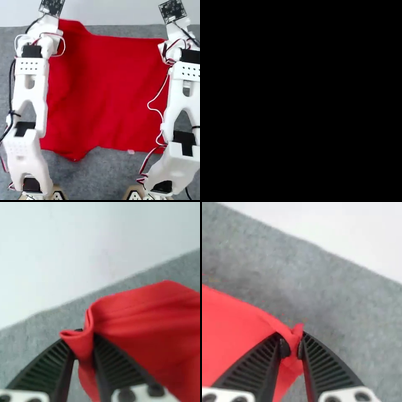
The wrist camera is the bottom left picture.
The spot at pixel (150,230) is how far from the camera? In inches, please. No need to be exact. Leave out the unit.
12

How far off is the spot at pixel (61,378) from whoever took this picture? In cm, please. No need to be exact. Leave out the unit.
9

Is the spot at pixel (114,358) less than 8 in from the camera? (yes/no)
Yes.

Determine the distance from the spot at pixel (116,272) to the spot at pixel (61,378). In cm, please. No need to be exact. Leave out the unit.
27

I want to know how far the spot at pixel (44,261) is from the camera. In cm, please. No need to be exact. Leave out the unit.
29

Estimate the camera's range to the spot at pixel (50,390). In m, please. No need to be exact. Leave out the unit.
0.08

